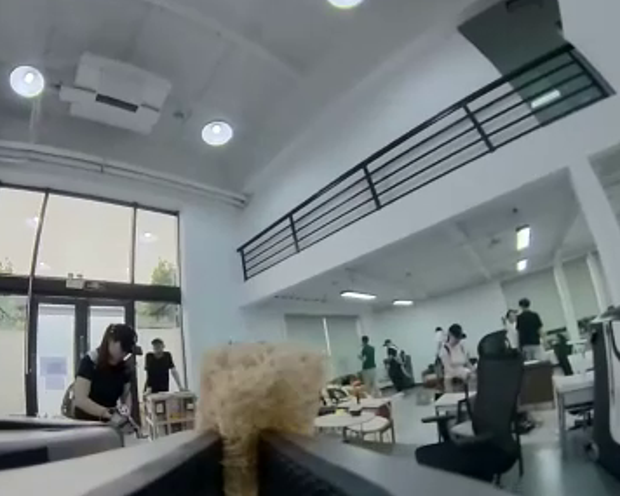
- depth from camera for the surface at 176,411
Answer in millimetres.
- around 2437 millimetres
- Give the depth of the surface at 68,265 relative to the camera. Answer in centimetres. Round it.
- around 307 centimetres
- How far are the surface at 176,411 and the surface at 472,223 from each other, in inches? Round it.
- around 172 inches
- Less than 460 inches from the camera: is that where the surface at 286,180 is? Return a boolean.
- true
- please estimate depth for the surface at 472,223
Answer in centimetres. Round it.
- around 332 centimetres
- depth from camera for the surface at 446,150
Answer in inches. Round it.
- around 128 inches
